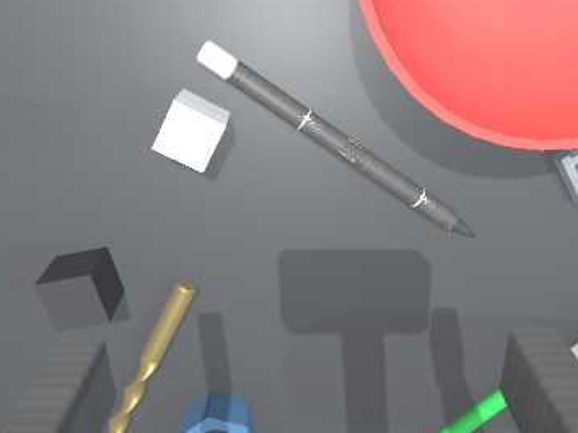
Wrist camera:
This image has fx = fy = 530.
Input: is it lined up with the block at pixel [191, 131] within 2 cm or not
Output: No
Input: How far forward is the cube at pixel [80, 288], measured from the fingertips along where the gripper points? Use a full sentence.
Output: Along the gripper's pointing direction, the cube at pixel [80, 288] lies ahead of the fingertips by 8.8 cm.
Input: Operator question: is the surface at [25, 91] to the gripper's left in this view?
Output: Yes
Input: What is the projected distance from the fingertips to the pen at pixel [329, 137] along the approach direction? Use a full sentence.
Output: The approach depth from the fingertips to the pen at pixel [329, 137] is about 10.4 cm.
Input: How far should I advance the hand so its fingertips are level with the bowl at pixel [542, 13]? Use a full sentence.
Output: In the pointing direction, the distance still to close between the jaws and the bowl at pixel [542, 13] is 11.0 cm.
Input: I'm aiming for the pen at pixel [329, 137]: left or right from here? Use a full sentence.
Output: Relative to my fingers, the pen at pixel [329, 137] is on my right.
